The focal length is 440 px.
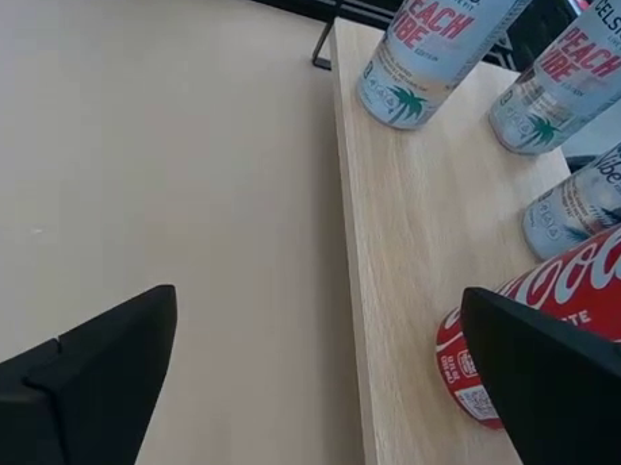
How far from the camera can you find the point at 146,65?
31.4 centimetres

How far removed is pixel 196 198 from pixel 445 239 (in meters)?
0.16

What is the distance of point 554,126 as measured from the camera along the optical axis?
0.31m

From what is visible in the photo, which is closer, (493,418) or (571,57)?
(493,418)

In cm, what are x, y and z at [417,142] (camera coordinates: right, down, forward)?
(7.3, -6.2, 30.7)

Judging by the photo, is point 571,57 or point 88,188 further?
point 571,57

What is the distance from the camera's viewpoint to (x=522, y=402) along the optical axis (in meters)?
0.09

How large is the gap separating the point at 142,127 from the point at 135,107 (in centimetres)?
1.8

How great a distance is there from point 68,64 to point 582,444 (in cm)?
33.7

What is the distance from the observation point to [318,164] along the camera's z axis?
328 mm

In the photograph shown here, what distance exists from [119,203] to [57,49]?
0.434ft

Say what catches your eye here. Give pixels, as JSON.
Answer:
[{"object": "red cola can", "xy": [600, 322]}]

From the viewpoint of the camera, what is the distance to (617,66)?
0.27 meters

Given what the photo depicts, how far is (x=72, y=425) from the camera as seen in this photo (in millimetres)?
60

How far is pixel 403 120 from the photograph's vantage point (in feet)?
0.98

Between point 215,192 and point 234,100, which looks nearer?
point 215,192

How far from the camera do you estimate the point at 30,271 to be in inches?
8.58

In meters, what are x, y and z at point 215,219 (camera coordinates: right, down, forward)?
(-0.060, -0.008, 0.274)
